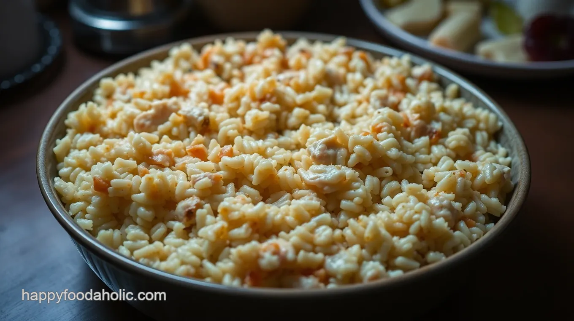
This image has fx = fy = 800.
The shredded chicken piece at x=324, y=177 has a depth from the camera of 14.3 inches.
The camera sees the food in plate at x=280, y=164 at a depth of 15.1 inches.
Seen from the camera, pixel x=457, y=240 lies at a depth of 13.7 inches.
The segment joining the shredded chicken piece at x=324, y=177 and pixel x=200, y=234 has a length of 2.5 inches.
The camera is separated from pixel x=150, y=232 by 14.1 inches.
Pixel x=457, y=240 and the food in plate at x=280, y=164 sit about 3.6 inches from each other.
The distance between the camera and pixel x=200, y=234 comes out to 13.6 inches.
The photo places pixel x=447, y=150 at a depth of 15.8 inches.
